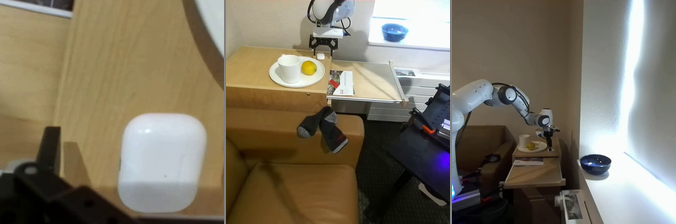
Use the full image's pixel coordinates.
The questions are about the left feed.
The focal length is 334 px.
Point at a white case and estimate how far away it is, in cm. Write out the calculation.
Location: (163, 161)
Endpoints: (120, 159), (202, 167)
Size in pixels = √((202 − 120)² + (167 − 159)²) = 82 px
True size ≈ 4.2 cm
Distance = focal length × true size / size in pixels = 334 × 4.2 / 82 = 17.1 cm
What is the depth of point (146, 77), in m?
0.174
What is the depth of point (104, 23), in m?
0.162
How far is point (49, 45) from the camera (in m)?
0.201
